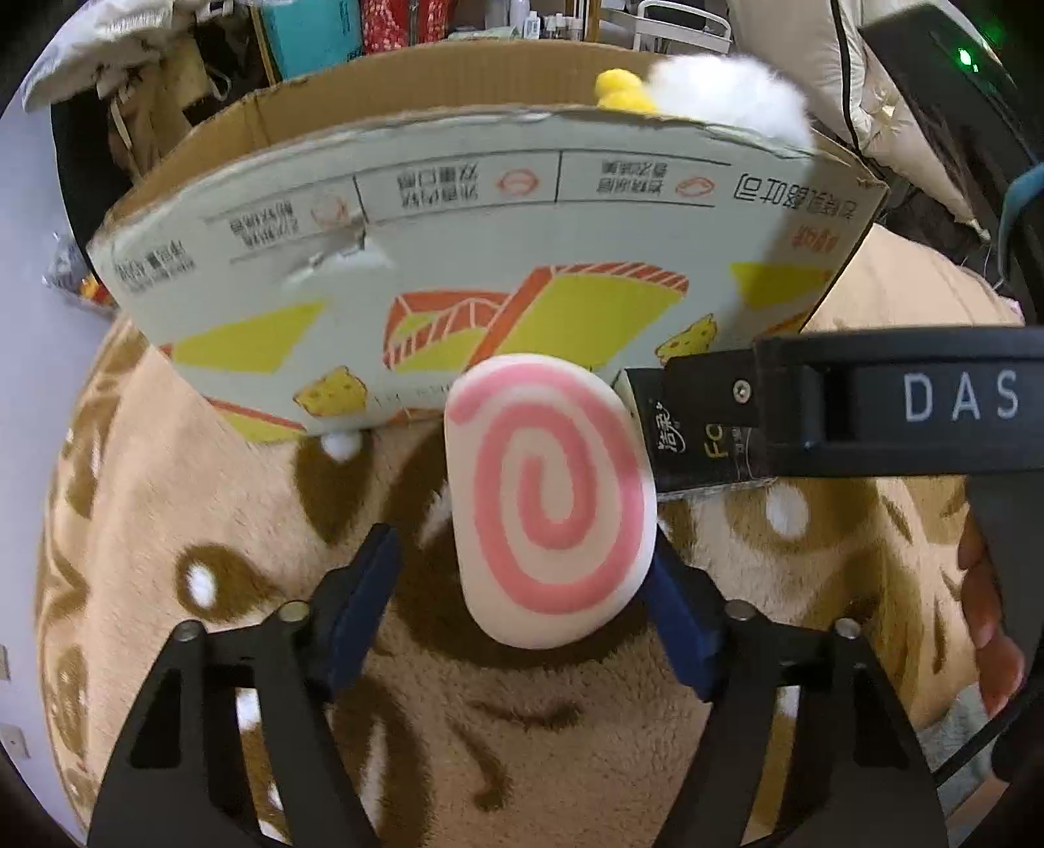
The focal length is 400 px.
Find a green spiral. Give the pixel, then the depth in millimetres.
I'd need a view that shows the green spiral, and this one doesn't.
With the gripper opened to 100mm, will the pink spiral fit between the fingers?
yes
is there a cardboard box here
yes
